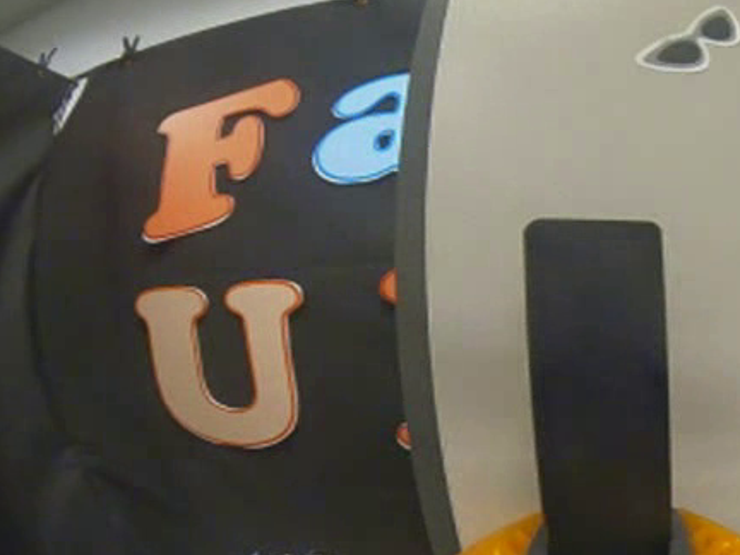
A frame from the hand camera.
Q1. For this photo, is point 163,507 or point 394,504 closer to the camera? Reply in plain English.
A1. Point 394,504 is closer.

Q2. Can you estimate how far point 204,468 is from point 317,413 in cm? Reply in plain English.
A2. ~26.8 centimetres

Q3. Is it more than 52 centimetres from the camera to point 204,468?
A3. yep

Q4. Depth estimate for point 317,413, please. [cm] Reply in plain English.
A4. 83.3 centimetres from the camera.

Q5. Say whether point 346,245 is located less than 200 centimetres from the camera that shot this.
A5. yep

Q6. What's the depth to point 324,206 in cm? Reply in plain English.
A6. Close to 88.1 centimetres.

